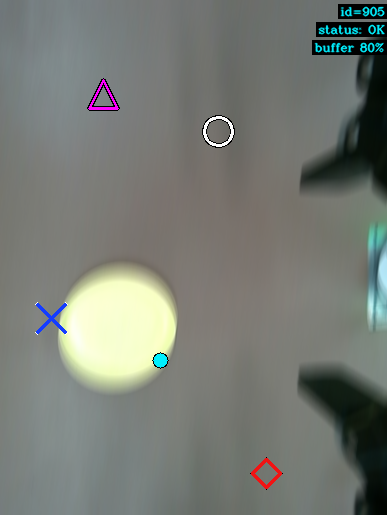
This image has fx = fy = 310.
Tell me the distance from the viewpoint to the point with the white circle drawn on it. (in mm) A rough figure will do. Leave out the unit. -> 554
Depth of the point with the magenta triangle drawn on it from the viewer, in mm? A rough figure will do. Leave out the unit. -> 502
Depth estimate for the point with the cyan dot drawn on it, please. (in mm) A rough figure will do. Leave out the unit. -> 526
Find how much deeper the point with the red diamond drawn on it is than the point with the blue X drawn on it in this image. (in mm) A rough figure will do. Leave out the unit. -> 105
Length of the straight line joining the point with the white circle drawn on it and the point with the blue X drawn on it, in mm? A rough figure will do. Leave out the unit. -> 424
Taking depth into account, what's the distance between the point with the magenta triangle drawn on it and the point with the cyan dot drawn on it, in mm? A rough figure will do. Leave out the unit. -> 450
